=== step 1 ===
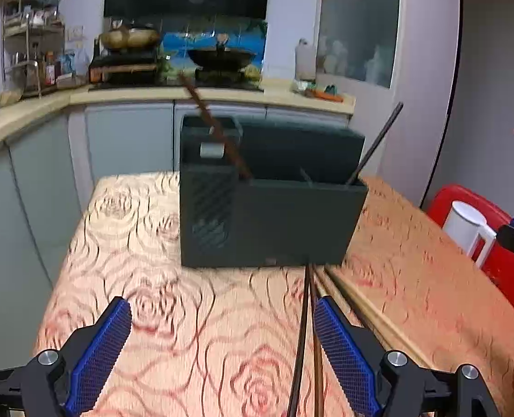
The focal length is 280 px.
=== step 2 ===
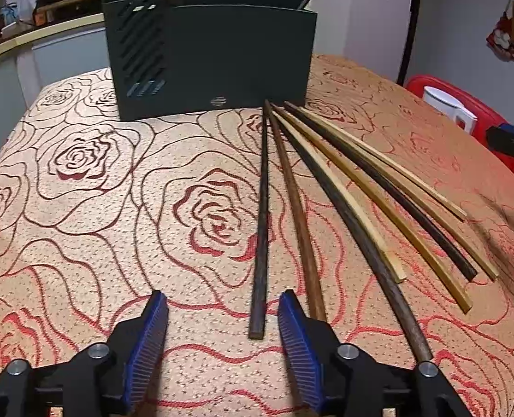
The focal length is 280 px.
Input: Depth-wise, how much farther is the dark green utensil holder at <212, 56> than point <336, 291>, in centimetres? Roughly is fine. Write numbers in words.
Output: eleven centimetres
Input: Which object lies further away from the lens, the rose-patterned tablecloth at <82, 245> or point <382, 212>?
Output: point <382, 212>
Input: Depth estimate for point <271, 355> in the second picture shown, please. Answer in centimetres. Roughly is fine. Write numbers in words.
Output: eleven centimetres
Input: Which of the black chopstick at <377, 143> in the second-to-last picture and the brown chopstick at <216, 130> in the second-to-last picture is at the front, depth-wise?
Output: the brown chopstick
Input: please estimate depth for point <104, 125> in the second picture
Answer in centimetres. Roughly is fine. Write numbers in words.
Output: twenty-five centimetres
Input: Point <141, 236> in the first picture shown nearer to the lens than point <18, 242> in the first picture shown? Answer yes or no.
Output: yes
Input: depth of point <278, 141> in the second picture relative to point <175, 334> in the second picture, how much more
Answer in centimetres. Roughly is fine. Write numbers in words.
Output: thirteen centimetres
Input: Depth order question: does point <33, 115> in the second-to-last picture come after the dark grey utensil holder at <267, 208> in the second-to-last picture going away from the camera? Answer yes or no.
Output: yes
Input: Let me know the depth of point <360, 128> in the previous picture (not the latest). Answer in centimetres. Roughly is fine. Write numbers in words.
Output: one hundred thirteen centimetres
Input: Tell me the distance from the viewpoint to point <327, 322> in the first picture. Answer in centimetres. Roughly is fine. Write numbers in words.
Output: ten centimetres
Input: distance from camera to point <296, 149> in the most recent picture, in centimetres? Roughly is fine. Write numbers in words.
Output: twenty-three centimetres
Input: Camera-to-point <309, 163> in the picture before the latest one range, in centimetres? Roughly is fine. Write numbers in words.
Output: thirty-two centimetres
